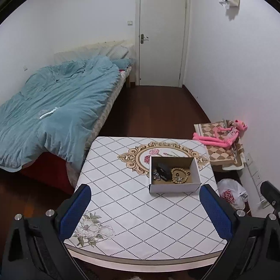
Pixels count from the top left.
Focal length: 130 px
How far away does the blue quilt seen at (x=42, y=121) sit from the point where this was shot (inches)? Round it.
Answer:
About 20 inches.
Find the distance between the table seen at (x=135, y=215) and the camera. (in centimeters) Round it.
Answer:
About 39 centimeters.
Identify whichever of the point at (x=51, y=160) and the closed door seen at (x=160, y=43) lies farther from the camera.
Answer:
The closed door seen at (x=160, y=43).
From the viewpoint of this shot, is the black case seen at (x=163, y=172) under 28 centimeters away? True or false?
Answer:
False.
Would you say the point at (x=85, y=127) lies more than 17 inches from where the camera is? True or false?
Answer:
True.
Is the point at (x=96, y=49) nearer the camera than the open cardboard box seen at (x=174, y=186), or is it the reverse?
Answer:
The open cardboard box seen at (x=174, y=186).
